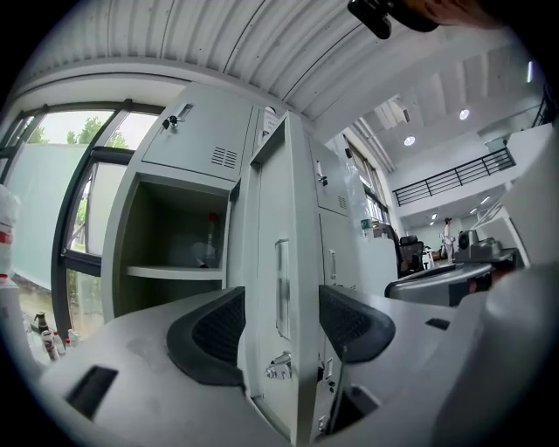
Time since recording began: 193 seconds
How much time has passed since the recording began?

193 seconds have passed since the recording began.

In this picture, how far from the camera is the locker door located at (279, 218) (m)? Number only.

0.127

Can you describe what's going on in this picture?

A wide-angle wrist camera looks up at a row of pale grey metal lockers, with one door swung open between the gripper's black fingers. Tall dark-framed windows stand on the left, and a bright room with a white ribbed ceiling and a railed upper level stretches away on the right.

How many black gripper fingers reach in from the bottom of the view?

Two black gripper fingers are visible.

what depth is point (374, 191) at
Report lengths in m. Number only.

3.324

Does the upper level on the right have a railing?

Yes, a dark railing runs along the upper level.

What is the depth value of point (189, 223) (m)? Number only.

0.495

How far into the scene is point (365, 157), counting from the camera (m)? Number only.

3.943

